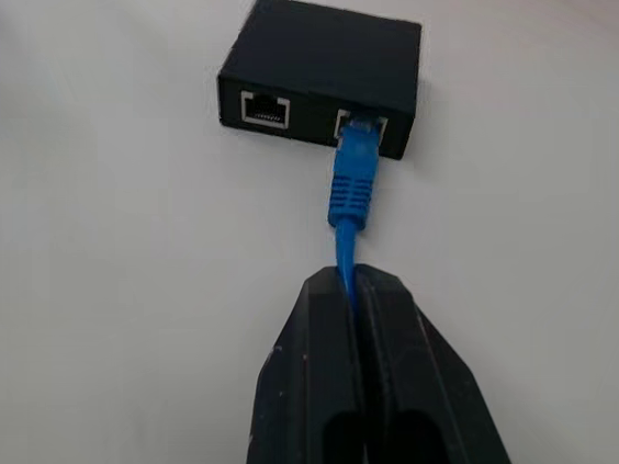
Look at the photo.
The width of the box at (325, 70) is 5.7 cm.
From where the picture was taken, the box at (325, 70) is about 12.7 cm away.
